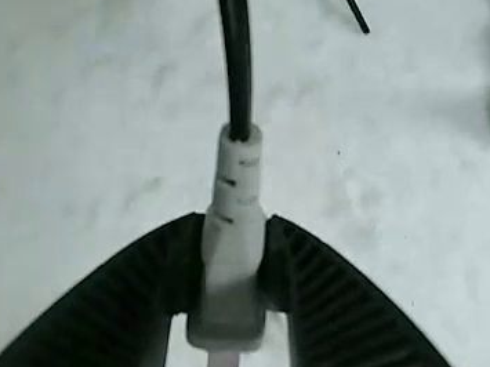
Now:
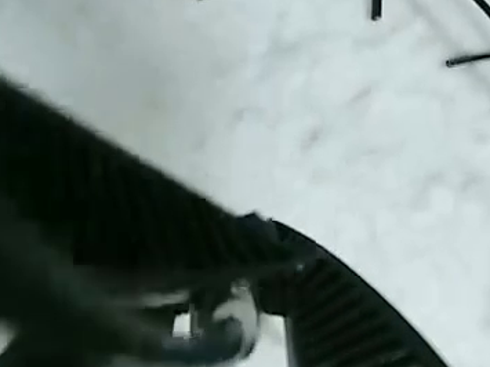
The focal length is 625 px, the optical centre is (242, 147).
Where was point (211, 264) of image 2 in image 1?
moved
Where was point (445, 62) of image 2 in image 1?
out of view
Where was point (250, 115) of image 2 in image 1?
[96, 66]
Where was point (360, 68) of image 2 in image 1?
out of view
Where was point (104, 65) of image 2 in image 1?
out of view
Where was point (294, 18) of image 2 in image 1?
out of view
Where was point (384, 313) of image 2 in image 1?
on the gripper
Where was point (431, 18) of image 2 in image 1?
out of view
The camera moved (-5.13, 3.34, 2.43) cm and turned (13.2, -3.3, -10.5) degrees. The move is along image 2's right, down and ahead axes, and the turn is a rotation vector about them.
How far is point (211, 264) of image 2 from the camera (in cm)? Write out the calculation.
Same point in image 1: it moved, so can't triangulate
Depth ≈ 9.4 cm
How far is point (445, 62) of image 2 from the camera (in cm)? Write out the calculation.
Same point in image 1: out of view, so can't triangulate
Depth ≈ 28.6 cm
